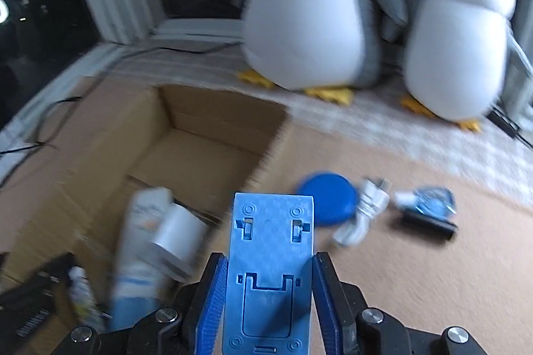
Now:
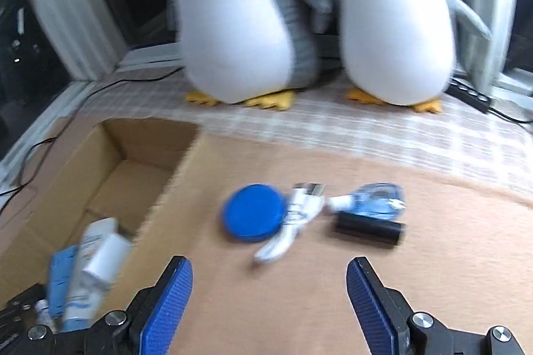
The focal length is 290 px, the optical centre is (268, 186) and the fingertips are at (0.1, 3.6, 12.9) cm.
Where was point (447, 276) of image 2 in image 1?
[484, 273]
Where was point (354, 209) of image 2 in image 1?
[417, 207]
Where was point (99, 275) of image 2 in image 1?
[168, 249]
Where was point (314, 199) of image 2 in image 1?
[382, 193]
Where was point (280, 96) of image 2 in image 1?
[339, 92]
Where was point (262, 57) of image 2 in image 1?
[334, 53]
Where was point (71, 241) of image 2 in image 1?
[111, 209]
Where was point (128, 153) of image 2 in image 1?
[178, 122]
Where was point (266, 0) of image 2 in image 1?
[350, 0]
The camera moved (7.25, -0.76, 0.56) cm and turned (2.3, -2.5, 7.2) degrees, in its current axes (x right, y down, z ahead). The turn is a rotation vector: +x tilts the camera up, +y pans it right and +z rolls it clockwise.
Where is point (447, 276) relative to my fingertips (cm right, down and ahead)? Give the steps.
Match in image 1: (484, 273)
Lens distortion: too large to triangulate
Estimated depth ≈ 17.1 cm
Right of the camera ≈ 12.7 cm
Down from the camera ≈ 6.5 cm
From the fingertips = (right, down, depth) - fingertips = (12.7, 6.5, 17.1) - (0.1, 3.6, 12.9) = (12.6, 2.9, 4.2) cm
Would closing now pinch that exact spot? no
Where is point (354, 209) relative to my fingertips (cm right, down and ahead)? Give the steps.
Match in image 1: (417, 207)
Lens distortion: too large to triangulate
Estimated depth ≈ 21.1 cm
Right of the camera ≈ 6.4 cm
Down from the camera ≈ 1.8 cm
From the fingertips = (right, down, depth) - fingertips = (6.4, 1.8, 21.1) - (0.1, 3.6, 12.9) = (6.3, -1.8, 8.2) cm
Would closing now pinch that exact spot? no
